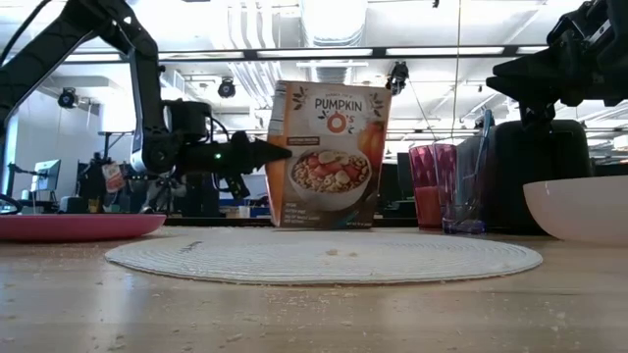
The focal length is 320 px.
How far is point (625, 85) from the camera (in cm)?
35.2
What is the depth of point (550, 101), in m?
0.41
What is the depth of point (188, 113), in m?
0.57
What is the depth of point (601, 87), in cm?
35.6
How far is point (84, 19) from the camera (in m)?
0.47
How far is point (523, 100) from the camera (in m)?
0.40
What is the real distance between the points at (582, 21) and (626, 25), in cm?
10.3
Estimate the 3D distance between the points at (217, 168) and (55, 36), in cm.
29.1
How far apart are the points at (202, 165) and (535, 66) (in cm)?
50.8
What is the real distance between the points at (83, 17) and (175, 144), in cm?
21.8
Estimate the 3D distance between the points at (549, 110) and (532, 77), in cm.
9.6
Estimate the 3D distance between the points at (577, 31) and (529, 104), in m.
0.09
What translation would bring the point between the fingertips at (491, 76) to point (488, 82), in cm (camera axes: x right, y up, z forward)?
0.1, -0.5, 0.8
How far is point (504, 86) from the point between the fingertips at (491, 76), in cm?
2.3
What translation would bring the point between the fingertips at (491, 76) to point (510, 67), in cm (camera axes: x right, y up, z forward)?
1.3, 0.6, -1.9
